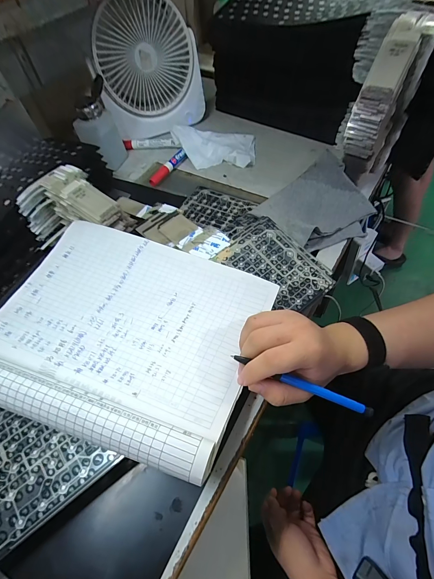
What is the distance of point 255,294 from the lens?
326 mm

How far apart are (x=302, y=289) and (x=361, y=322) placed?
0.255 feet

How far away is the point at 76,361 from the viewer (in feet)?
0.967

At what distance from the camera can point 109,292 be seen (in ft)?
1.142

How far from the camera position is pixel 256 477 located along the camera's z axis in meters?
1.000

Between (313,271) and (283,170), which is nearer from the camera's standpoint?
(313,271)

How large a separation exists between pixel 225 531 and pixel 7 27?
24.72 inches

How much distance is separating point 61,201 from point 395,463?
0.580 meters

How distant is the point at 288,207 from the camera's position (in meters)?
0.459

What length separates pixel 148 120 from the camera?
603mm

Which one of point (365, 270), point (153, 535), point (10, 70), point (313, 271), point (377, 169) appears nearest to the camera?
point (153, 535)

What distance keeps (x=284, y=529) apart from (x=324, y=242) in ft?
1.389

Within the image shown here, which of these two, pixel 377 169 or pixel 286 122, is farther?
pixel 286 122

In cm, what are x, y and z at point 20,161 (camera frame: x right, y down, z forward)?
(-31.1, -20.0, 49.5)

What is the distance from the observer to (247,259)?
0.360m

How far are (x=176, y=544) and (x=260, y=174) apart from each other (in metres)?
0.531

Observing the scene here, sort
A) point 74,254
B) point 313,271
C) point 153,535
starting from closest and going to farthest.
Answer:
point 153,535 → point 313,271 → point 74,254

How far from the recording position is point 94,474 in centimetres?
24.5

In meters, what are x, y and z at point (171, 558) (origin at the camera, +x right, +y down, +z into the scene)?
(-0.038, 0.228, 0.224)

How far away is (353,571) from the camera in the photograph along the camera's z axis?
0.337 metres

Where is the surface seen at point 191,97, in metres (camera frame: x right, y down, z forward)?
(-0.047, -0.377, 0.603)

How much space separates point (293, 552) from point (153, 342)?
0.354 m

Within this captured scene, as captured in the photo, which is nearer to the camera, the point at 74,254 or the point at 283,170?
the point at 74,254
